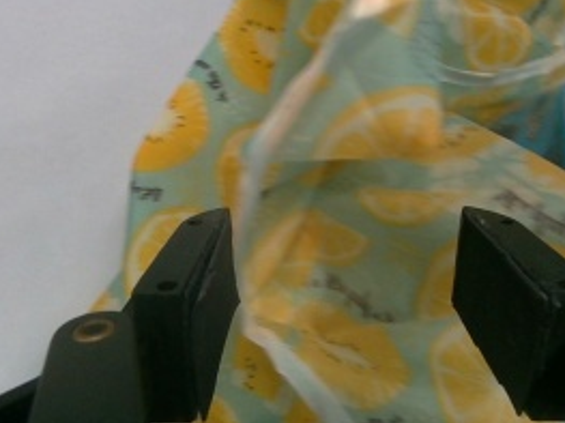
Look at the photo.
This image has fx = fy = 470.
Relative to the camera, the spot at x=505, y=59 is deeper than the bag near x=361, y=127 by 6 cm.
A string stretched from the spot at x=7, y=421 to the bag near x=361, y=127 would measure 11 cm.
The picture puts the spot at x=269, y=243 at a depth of 17 cm.
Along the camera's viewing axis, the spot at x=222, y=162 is 21 cm out.
